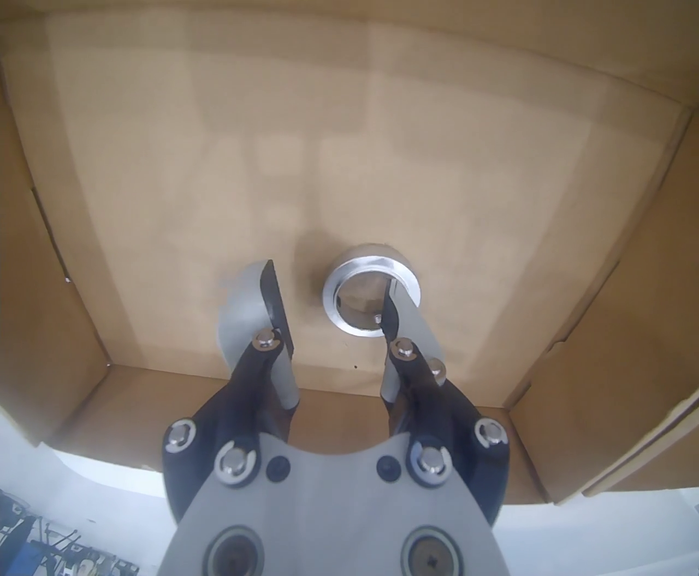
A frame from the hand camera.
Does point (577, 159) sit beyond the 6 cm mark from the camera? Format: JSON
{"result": true}

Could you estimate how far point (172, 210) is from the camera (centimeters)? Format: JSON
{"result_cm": 12.8}

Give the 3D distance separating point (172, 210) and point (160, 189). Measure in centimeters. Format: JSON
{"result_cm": 1.1}

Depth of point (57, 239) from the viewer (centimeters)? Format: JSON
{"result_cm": 13.6}

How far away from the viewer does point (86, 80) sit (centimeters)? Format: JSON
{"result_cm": 10.0}

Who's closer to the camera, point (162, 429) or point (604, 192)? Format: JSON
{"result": "point (604, 192)"}

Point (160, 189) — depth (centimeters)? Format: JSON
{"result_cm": 12.3}

